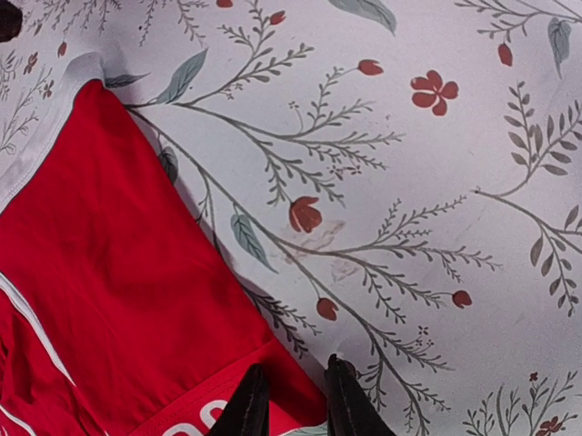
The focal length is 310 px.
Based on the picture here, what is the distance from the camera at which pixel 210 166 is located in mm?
106

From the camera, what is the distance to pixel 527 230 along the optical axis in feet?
0.273

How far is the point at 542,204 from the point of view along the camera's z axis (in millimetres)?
82

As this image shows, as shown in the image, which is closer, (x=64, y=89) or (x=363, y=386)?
(x=363, y=386)

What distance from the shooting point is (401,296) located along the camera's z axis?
0.092 metres

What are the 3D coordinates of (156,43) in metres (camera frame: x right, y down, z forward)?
(-0.060, -0.077, 0.114)

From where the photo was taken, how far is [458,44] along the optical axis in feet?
0.293

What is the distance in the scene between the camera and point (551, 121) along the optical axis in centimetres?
8.2

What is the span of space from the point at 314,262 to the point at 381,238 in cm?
2.3

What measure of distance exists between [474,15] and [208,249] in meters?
0.133

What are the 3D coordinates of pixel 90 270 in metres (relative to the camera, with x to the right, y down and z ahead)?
(-0.085, 0.023, 0.110)

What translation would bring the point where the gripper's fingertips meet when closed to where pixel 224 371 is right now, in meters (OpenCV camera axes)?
(-0.025, 0.003, 0.005)

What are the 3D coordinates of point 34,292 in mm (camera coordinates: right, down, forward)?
(-132, 39, 117)

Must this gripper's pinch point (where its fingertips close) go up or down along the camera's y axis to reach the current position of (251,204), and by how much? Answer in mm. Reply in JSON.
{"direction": "up", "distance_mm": 56}

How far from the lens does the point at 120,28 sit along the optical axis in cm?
12.0

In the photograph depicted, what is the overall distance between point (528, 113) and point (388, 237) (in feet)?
0.229

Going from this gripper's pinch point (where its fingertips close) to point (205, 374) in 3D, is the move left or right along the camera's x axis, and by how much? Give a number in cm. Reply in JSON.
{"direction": "left", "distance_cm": 3.3}

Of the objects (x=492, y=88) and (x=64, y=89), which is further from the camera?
(x=64, y=89)

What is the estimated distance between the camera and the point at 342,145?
97 mm

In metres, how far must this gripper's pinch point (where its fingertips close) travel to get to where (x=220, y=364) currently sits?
0.027

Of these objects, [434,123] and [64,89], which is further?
[64,89]

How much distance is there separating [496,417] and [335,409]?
2.83 inches

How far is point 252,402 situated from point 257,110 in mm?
91

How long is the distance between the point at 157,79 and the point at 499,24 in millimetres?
141

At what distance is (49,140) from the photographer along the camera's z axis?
11.9 centimetres
